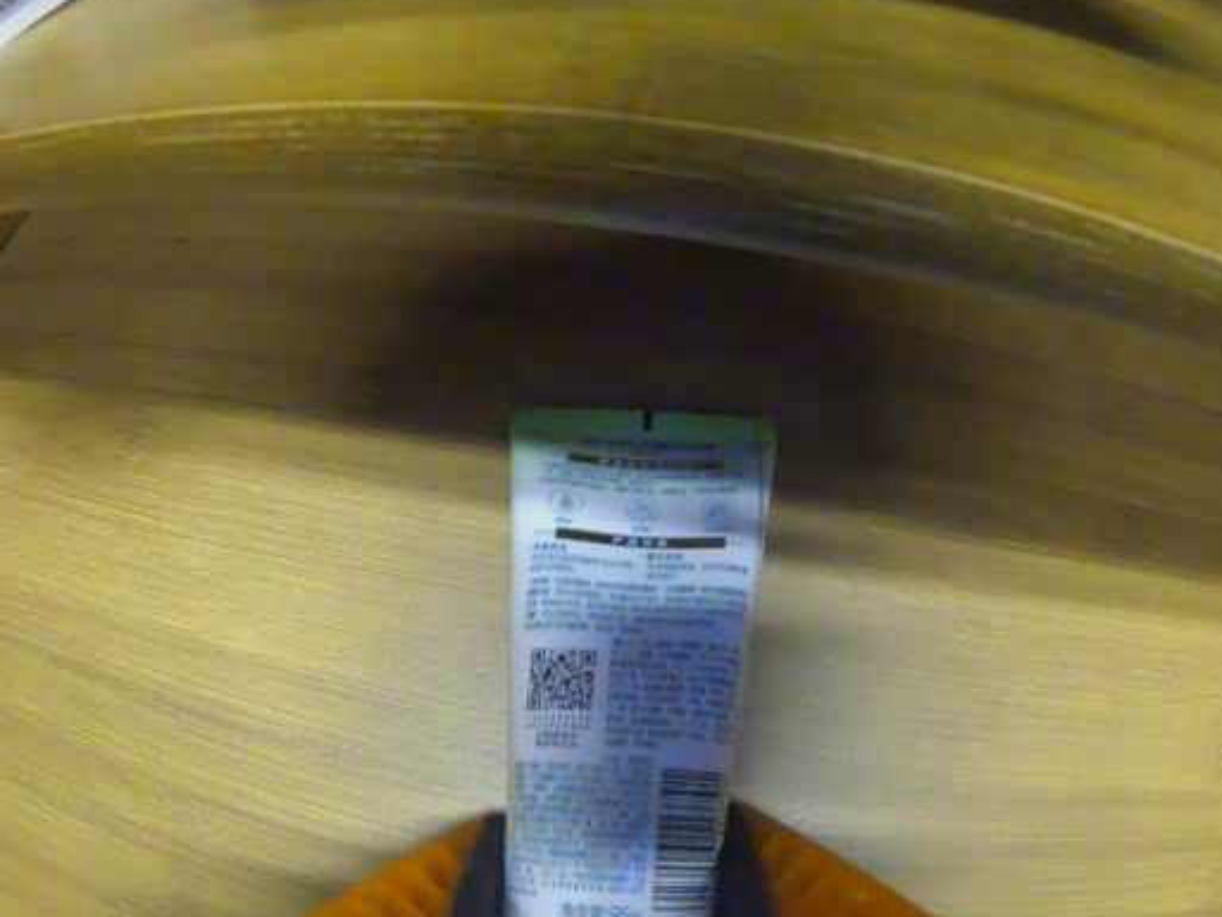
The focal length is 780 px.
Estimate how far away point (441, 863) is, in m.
0.12
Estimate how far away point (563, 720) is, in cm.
12.2
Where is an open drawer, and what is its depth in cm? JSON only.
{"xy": [117, 687], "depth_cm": 15.6}
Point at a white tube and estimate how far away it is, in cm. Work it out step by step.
Pixel: (630, 687)
Opposite edges: (510, 742), (734, 749)
Apparent span = √((734 − 510)² + (749 − 742)²) = 224 px
Physical span ≈ 3.6 cm
Distance from the camera = focal length × physical span ÷ apparent span = 780 × 3.6 ÷ 224 = 12.5 cm
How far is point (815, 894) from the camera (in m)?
0.11
